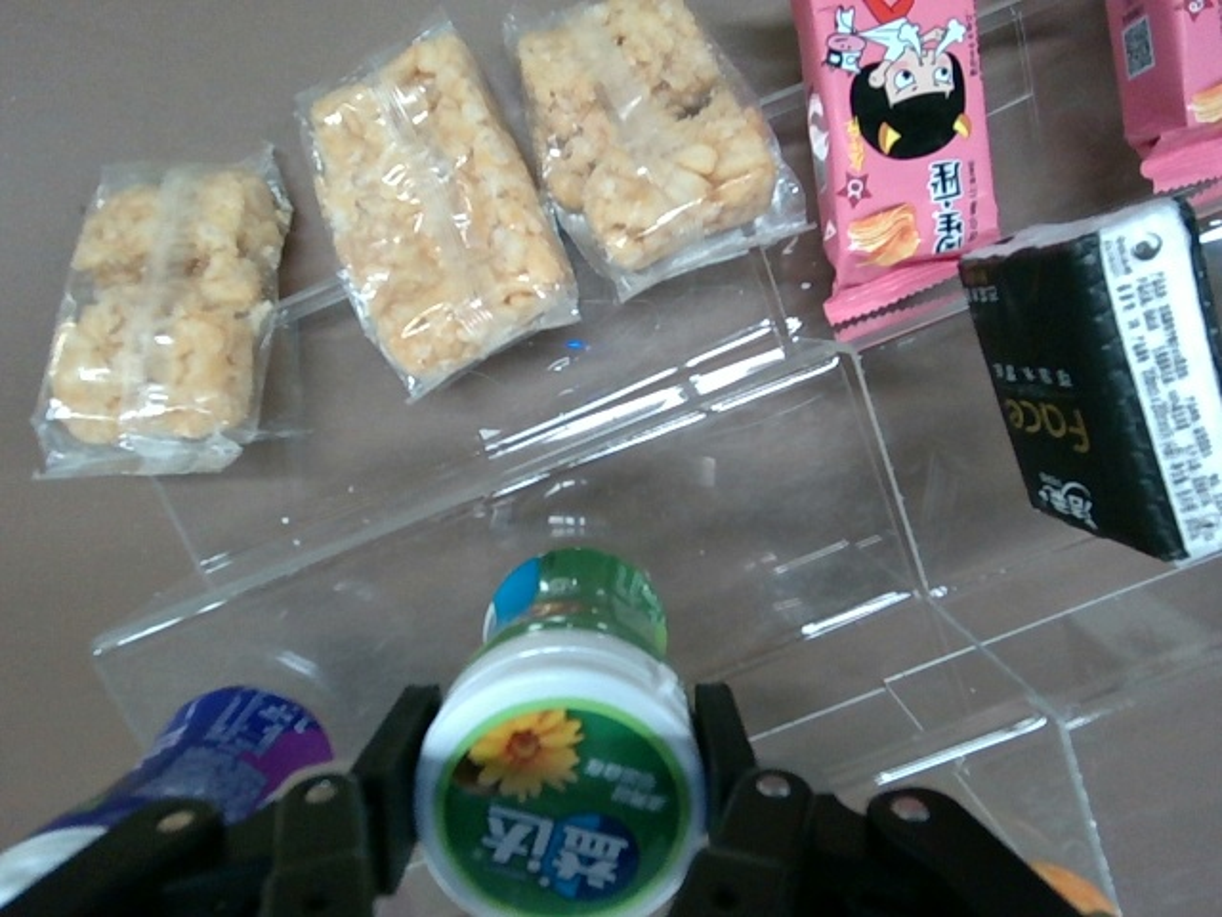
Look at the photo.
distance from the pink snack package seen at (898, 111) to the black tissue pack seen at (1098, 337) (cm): 10.0
